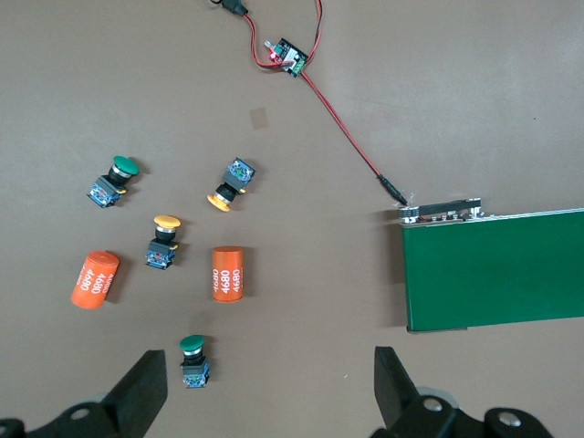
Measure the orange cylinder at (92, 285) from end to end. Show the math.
Real span ~ 8.9 cm
Edges: (84, 307), (106, 252)
Span in pixels = sqrt((106 - 84)**2 + (307 - 252)**2) = 59 px
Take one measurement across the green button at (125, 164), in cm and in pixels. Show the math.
Real span ~ 3.9 cm
Edges: (114, 157), (137, 172)
Span in pixels = sqrt((137 - 114)**2 + (172 - 157)**2) = 27 px
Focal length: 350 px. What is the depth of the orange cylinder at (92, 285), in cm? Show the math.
Distance = focal length * real span / span in pixels = 350 * 8.9 / 59 = 52.8 cm
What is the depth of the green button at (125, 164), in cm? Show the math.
Distance = focal length * real span / span in pixels = 350 * 3.9 / 27 = 50.6 cm
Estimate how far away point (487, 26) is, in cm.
49.7
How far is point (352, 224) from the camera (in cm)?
54.8
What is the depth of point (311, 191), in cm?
54.5
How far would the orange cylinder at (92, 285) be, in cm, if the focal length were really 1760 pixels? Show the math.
Distance = focal length * real span / span in pixels = 1760 * 8.9 / 59 = 265.5 cm
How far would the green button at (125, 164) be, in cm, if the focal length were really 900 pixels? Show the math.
Distance = focal length * real span / span in pixels = 900 * 3.9 / 27 = 130.0 cm
